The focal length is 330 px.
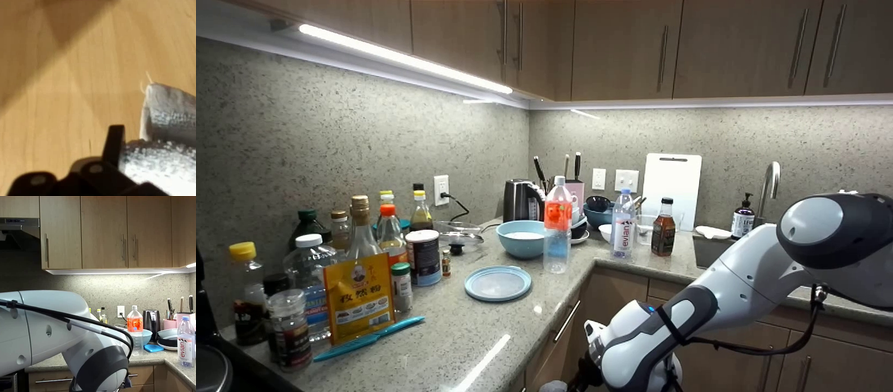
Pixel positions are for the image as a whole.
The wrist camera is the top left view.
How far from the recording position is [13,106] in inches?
10.54

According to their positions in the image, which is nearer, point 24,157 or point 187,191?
point 187,191

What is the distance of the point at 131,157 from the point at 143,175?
1.0cm

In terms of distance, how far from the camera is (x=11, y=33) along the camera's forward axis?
1.075 feet

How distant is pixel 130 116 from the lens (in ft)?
0.794

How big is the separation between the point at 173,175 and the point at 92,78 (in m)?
0.141

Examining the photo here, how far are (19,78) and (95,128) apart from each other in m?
0.086

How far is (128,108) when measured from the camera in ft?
0.814

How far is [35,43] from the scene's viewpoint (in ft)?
1.027

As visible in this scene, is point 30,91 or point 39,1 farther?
point 39,1

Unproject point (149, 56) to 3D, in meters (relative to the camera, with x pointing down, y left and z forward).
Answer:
(-0.036, -0.045, 0.280)

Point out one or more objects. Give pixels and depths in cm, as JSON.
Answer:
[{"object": "wooden cabinet door", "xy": [2, 56], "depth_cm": 30.8}]

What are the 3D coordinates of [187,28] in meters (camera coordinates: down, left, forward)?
(-0.066, -0.083, 0.297)

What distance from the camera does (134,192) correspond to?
0.305 feet

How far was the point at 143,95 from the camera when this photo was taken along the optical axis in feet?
0.830

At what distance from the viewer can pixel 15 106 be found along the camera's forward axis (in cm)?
26.7

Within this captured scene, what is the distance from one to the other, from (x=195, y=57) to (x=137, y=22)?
72 mm

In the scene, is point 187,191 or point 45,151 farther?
point 45,151
